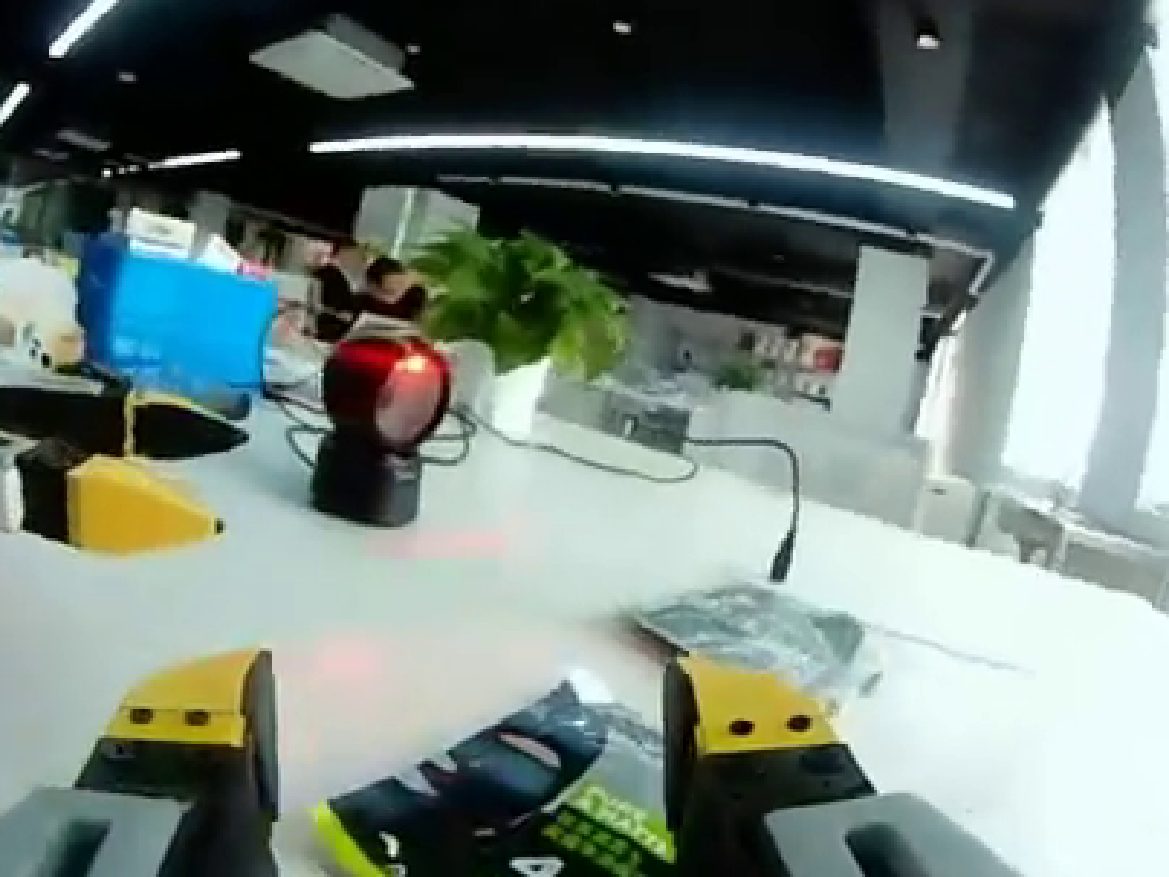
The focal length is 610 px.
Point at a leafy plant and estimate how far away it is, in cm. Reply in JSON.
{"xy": [510, 293], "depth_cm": 86.7}
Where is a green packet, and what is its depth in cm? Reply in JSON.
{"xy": [519, 849], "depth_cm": 14.1}
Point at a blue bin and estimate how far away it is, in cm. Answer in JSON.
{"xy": [172, 322], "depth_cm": 59.8}
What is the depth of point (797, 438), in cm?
106.7
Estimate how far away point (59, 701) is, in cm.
14.5
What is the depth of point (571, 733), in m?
0.207
